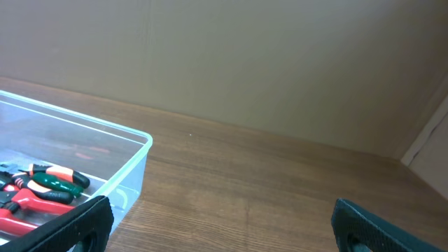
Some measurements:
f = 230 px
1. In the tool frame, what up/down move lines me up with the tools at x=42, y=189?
down by 12.2 cm
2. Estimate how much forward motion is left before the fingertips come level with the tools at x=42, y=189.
roughly 15.4 cm
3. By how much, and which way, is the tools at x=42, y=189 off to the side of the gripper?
left by 23.0 cm
